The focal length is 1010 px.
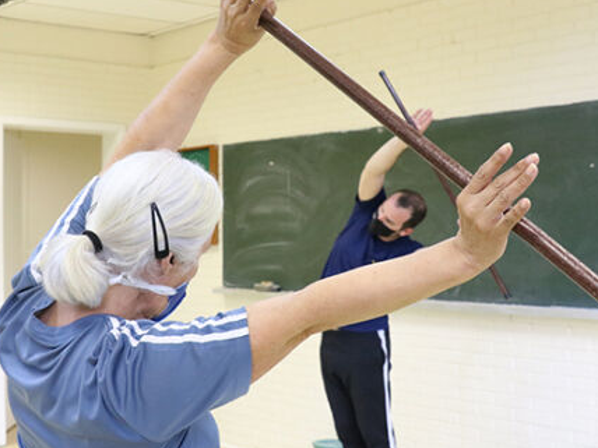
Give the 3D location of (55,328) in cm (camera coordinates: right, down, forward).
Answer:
(-35, 15, 146)

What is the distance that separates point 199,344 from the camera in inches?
51.6

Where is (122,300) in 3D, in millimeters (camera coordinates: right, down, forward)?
(-260, 113, 1490)

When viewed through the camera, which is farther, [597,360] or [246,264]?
[246,264]

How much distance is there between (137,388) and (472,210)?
488 millimetres

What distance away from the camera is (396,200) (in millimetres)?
4522

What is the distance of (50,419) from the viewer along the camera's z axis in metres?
1.42

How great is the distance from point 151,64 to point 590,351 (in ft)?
14.2

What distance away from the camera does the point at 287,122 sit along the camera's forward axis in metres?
6.50

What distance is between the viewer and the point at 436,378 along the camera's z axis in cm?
549

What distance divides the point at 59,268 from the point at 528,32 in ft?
13.4

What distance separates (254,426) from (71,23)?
3128mm

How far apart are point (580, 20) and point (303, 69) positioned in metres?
2.09

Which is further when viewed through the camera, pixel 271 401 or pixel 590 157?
pixel 271 401

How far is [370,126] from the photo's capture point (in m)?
5.89

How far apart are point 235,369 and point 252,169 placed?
5.48m

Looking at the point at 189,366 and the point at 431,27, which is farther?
the point at 431,27

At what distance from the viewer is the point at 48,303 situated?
152 centimetres

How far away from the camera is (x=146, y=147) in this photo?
1.83 metres

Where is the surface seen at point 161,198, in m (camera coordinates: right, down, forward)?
(-0.19, -0.03, 1.39)

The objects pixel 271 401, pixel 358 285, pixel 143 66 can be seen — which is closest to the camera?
pixel 358 285

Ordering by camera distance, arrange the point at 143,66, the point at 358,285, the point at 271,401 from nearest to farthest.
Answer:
the point at 358,285 < the point at 271,401 < the point at 143,66

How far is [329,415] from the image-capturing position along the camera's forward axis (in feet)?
20.2
